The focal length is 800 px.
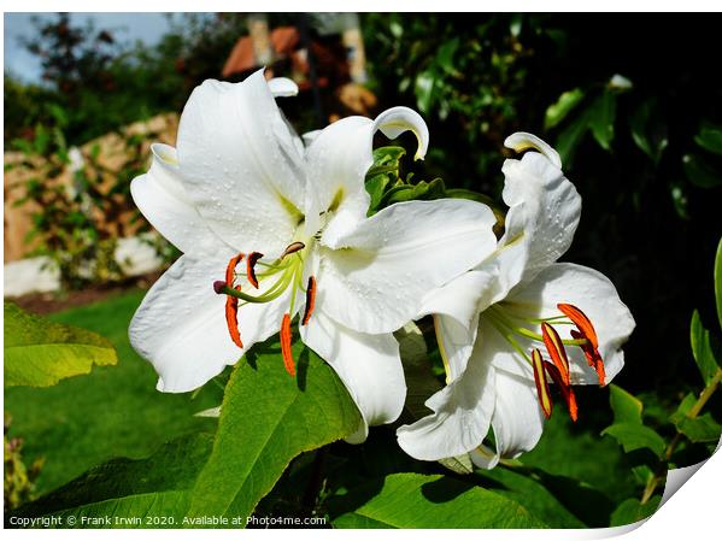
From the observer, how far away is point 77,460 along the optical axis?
49.8 inches

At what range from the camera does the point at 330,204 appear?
0.29 metres

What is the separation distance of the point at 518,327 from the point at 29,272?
220 cm

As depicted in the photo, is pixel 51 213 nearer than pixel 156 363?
No

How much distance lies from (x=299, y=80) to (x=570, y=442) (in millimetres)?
1250

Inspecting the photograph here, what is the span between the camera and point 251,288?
31 centimetres

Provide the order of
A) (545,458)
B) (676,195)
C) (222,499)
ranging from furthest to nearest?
(545,458) → (676,195) → (222,499)

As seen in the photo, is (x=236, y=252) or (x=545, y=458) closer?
(x=236, y=252)

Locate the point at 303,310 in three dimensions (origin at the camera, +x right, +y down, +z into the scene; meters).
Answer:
(-0.02, 0.01, 0.29)

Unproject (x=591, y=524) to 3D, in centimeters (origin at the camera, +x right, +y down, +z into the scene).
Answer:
(13, 15, 46)

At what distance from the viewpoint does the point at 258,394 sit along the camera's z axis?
0.27 m

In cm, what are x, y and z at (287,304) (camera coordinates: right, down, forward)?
(-3, 1, 30)

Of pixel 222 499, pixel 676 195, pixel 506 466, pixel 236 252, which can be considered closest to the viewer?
pixel 222 499

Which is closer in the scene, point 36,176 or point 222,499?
point 222,499

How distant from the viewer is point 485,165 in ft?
5.05

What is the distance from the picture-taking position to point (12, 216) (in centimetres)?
225

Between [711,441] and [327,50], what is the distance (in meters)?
2.01

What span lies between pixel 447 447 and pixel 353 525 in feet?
0.29

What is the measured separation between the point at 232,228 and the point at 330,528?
14cm

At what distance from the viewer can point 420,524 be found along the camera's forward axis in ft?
1.07

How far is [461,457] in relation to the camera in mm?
309

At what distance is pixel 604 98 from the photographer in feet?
2.85

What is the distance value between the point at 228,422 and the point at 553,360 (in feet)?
0.38
